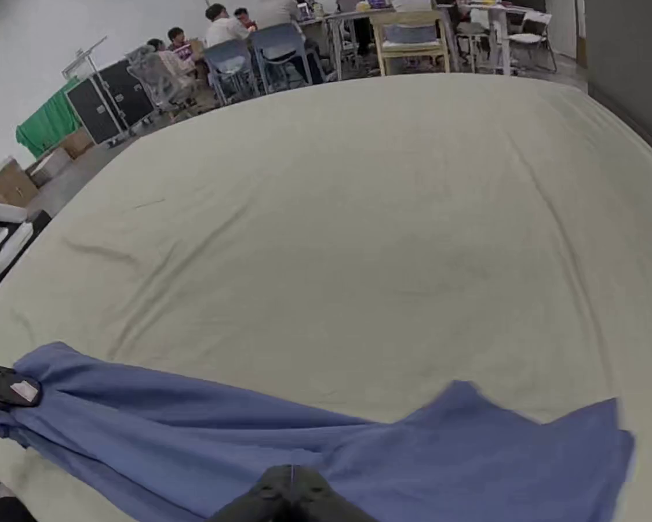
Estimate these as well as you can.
| Euclidean distance the point at (539, 515) to the point at (197, 199) (cm) | 72.7 |
| Euclidean distance the point at (30, 159) to the point at (528, 182) (cm) | 1056.7 |
| Euclidean distance the point at (350, 443) to the point at (270, 83) (cm) | 378.5 |
| camera depth of the point at (197, 199) (cm) | 66.1 |
| depth to the point at (539, 515) (cm) | 15.0 |
| depth reading for the point at (502, 387) (cm) | 25.7 |
| camera depth of the point at (270, 83) (cm) | 332.1 |
| the point at (30, 159) camera distance (cm) | 643.0 |
